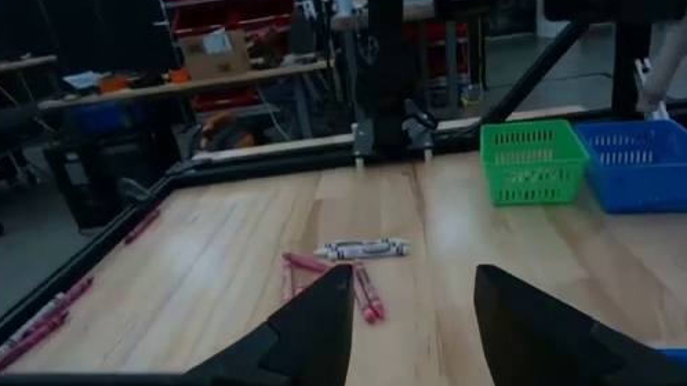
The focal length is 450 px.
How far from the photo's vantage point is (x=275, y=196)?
65.4cm

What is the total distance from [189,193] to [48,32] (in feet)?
13.36

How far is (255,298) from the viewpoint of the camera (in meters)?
0.42

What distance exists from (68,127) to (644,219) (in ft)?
11.47

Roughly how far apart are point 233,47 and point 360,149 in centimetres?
216.2

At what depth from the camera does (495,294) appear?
0.09 meters

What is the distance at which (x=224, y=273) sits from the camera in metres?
0.47

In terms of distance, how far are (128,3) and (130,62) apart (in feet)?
1.54

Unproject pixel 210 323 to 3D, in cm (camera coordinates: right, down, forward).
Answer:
(-11.6, 11.5, 39.9)

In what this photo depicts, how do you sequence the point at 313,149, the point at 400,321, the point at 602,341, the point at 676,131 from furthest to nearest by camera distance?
the point at 313,149, the point at 676,131, the point at 400,321, the point at 602,341

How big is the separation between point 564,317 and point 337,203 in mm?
520

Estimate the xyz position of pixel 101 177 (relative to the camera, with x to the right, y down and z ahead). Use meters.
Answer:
(-1.449, -0.092, 2.811)

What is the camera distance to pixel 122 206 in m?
2.88

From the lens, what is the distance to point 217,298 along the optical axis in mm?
435

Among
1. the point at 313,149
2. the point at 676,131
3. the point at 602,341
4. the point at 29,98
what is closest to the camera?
the point at 602,341

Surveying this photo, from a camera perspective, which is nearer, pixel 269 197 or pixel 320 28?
pixel 269 197

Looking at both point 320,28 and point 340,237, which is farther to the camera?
point 320,28

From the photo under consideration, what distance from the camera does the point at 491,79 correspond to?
428.4 cm

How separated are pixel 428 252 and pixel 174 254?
29.7cm

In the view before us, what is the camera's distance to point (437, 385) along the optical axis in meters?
0.29

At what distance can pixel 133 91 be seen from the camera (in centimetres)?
277.1

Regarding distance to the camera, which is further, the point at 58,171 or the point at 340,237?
the point at 58,171

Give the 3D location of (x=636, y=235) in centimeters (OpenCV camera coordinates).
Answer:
(28.0, 4.0, 40.1)
